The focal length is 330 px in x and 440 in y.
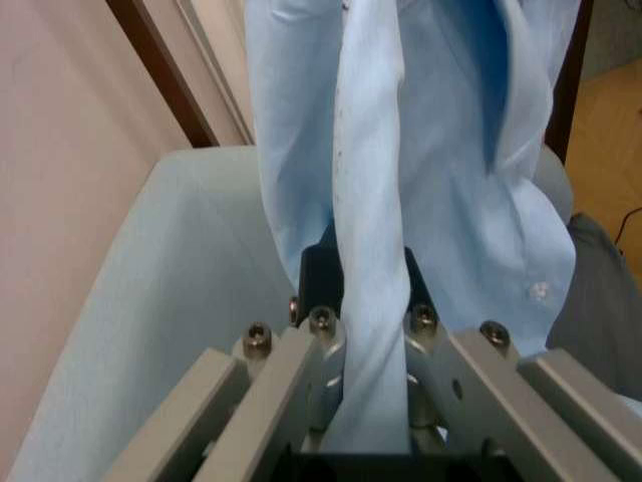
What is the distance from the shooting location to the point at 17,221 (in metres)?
0.42

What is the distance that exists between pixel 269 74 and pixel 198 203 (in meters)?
0.46

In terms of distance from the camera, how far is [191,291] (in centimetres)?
49.8

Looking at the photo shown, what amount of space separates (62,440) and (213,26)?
834 millimetres

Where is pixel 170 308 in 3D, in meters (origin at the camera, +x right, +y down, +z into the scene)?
(-0.214, 0.070, 0.465)

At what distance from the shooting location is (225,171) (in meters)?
0.56

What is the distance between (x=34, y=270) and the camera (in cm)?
42.8

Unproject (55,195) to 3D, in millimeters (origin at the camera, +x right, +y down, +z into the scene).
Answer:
(-391, -54, 477)

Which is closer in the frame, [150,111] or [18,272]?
[18,272]

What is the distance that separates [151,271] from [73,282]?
0.389 ft

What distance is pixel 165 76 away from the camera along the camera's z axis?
541mm

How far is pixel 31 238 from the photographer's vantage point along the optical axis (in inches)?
17.07

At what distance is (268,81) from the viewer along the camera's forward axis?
124mm

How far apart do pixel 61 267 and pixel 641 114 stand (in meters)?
1.67

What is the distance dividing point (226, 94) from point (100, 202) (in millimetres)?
571

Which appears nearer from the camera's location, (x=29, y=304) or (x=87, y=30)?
(x=29, y=304)

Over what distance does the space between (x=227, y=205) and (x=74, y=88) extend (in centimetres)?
29.6

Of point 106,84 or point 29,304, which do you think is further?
point 106,84

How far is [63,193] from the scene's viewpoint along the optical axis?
48.9 cm

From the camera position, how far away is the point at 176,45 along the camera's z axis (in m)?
0.85

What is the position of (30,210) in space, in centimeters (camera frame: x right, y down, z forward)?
(-39.5, -3.4, 44.0)
